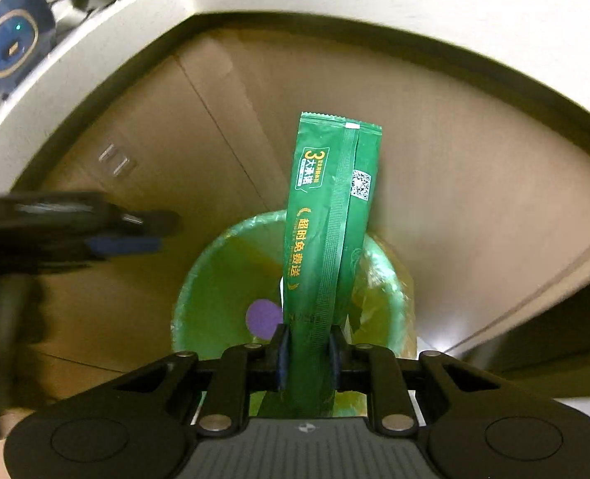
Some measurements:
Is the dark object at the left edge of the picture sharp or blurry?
Blurry

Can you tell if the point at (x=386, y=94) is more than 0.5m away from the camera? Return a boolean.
false

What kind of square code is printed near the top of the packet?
A black and white QR code is printed on it.

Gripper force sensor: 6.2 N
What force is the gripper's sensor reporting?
6.2 N

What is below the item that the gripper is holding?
It is being held over a round bin lined with a green plastic bag.

